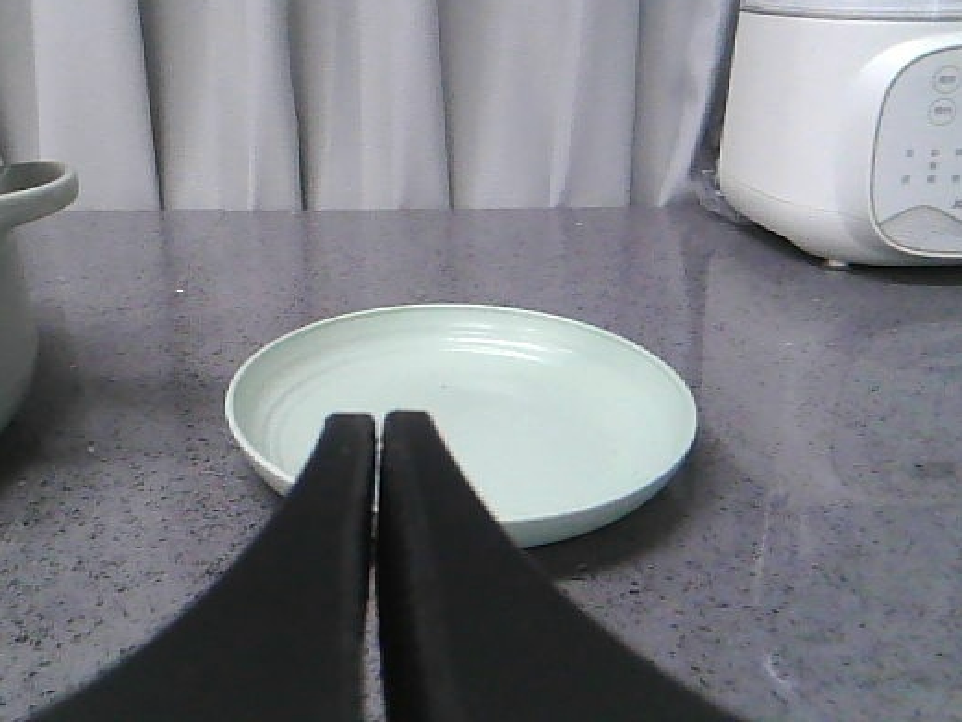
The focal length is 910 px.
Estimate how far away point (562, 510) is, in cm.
30.9
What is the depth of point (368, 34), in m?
0.753
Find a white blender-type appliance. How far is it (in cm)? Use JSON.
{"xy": [846, 135], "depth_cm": 57.2}
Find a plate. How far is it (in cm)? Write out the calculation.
Pixel: (567, 425)
Endpoints: (243, 364), (680, 462)
Size in the image = √((680 − 243)² + (462 − 364)²) = 448 px
True size ≈ 19.4 cm
Distance from the camera = focal length × true size / size in the image = 910 × 19.4 / 448 = 39.4 cm
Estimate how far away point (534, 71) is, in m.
0.762
